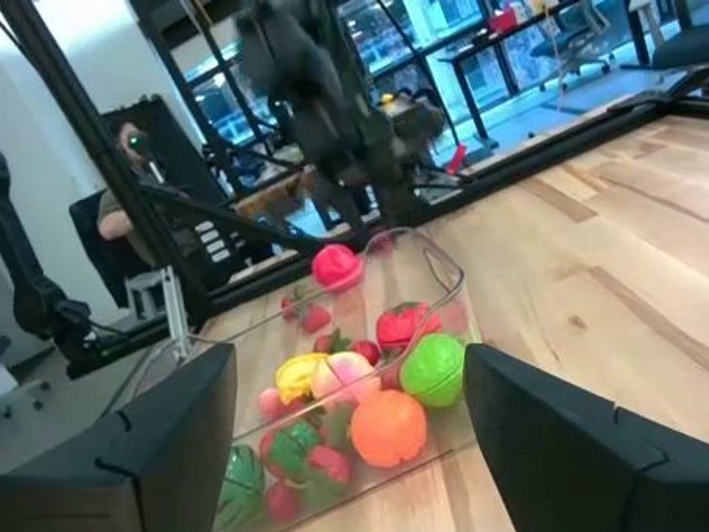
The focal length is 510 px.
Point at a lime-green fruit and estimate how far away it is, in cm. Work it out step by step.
Location: (433, 364)
Endpoints: (432, 334), (432, 406)
Size in the image = 406 − 334 = 72 px
Physical size ≈ 4.3 cm
Distance from the camera = focal length × physical size / size in the image = 510 × 4.3 / 72 = 30.5 cm
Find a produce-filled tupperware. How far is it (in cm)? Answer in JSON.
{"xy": [351, 412], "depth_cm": 30.7}
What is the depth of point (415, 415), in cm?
30.9
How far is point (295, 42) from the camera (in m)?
0.413
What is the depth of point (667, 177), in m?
0.521
